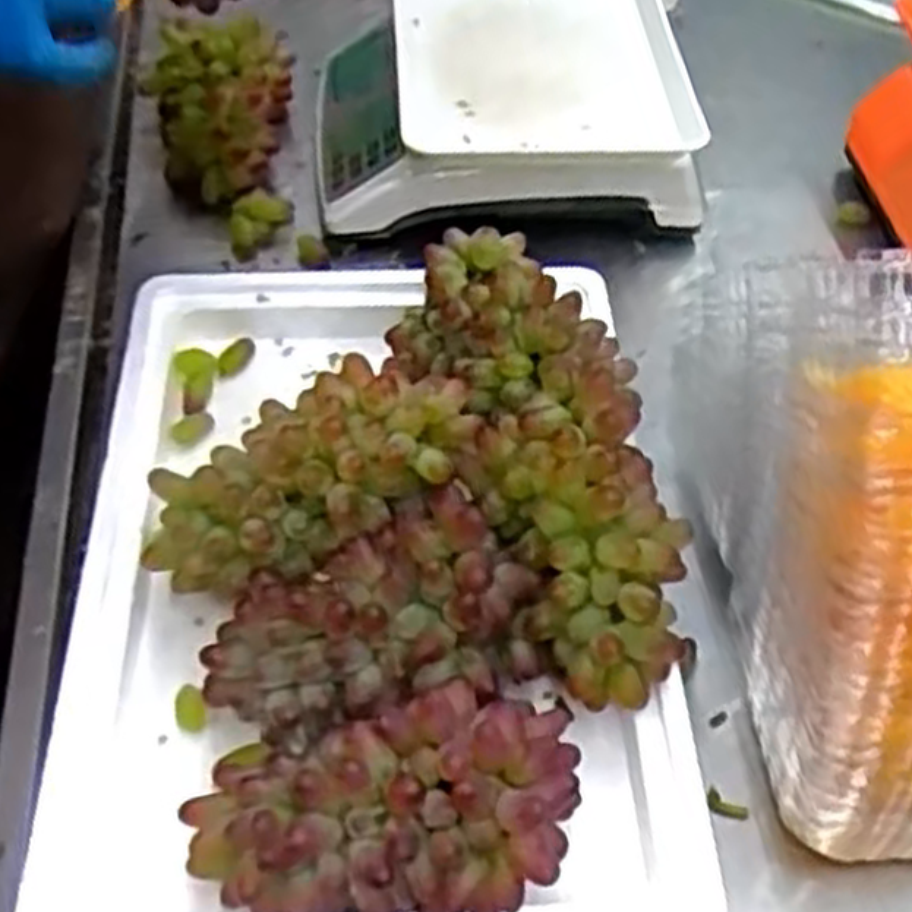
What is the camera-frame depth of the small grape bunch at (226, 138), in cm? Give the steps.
Edge pixels: (239, 15), (239, 262)
Real size across the line of sight ≈ 18.7 cm
Size in the image = 262 - 15 = 247 px
Focal length ≈ 1150 px
Depth = focal length · real size / size in the image = 1150 · 18.7 / 247 = 87.1 cm
